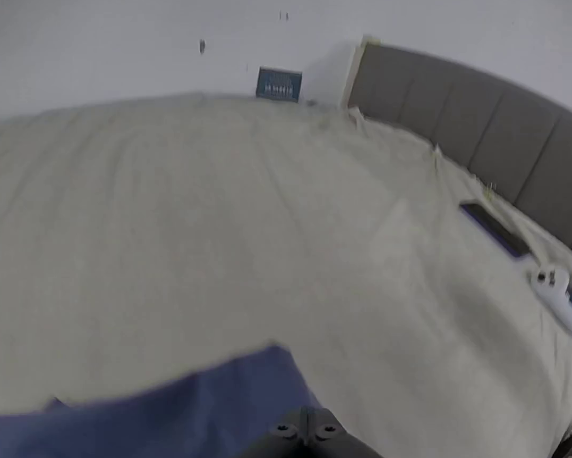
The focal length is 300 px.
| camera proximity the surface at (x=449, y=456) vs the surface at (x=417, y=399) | surface at (x=449, y=456) |
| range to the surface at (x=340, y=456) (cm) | 7 |
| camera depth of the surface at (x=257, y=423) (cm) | 16 |
